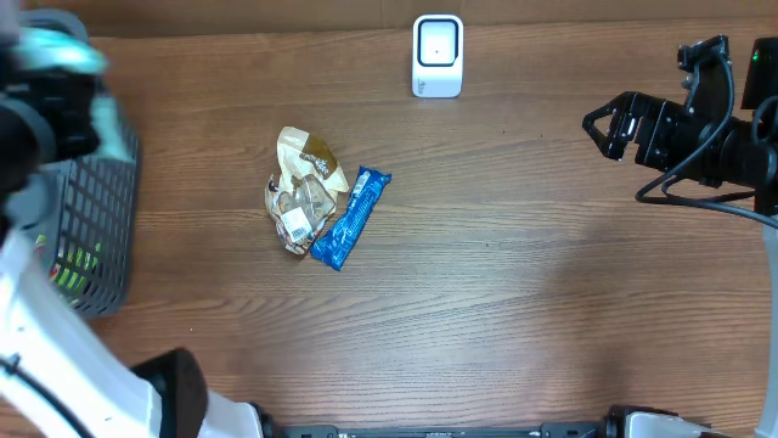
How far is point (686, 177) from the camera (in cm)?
56.9
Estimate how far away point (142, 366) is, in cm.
47.0
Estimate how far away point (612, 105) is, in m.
0.564
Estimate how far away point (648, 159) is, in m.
0.542
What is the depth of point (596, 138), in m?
0.586
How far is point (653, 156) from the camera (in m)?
0.543
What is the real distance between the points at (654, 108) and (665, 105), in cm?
1.0
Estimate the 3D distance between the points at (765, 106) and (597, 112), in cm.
16.4
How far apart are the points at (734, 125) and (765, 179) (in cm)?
10.8
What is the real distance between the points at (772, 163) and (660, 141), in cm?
14.6
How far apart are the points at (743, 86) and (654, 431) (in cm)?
36.9
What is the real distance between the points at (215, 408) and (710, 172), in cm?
54.5
